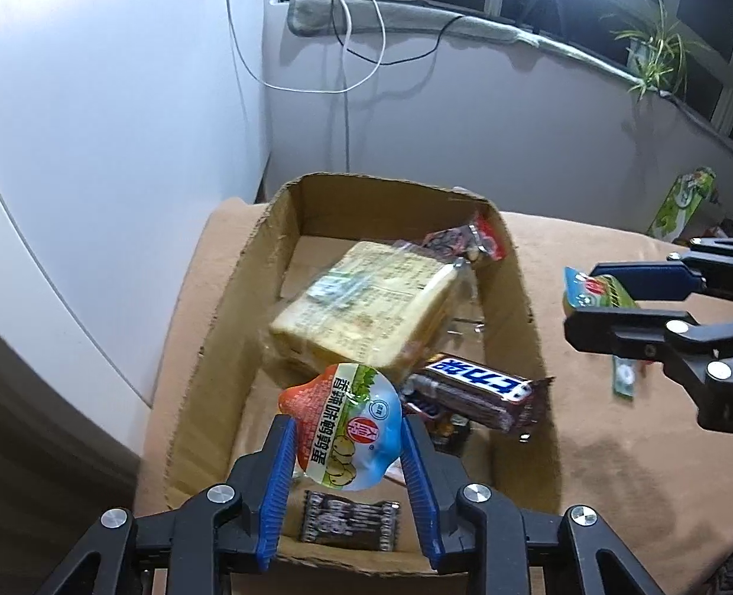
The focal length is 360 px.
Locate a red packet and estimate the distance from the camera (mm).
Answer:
[465, 240], 263 mm

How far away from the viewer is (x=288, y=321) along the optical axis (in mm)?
202

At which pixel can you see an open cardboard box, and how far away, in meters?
(211, 364), 0.168 meters

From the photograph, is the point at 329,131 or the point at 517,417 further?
the point at 329,131

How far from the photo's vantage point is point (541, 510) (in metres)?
0.134

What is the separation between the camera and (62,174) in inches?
4.66

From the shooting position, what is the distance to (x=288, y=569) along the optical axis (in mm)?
147

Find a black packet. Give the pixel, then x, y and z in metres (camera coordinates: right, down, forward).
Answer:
(350, 520), at (-0.007, 0.111, 0.157)

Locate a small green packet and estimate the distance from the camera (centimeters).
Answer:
[622, 376], 24.5 centimeters

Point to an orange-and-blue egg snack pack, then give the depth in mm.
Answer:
[347, 441], 106 mm

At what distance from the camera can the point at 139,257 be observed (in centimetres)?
20.6

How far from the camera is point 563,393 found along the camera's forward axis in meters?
0.235

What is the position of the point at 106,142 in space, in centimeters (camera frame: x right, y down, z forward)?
(-14.2, -9.2, 15.2)

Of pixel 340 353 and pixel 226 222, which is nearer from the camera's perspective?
pixel 340 353

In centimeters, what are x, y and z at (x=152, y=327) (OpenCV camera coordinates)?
(-15.0, 1.9, 22.5)

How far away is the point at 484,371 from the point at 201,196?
0.300 meters

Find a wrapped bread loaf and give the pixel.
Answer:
(365, 305)

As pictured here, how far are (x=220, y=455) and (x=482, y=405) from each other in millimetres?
137

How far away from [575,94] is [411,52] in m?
0.371

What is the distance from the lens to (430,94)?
633 millimetres

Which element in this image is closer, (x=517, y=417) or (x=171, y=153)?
(x=517, y=417)

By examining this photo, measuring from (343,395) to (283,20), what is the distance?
67.1cm

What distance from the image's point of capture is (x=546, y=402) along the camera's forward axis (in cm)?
15.8
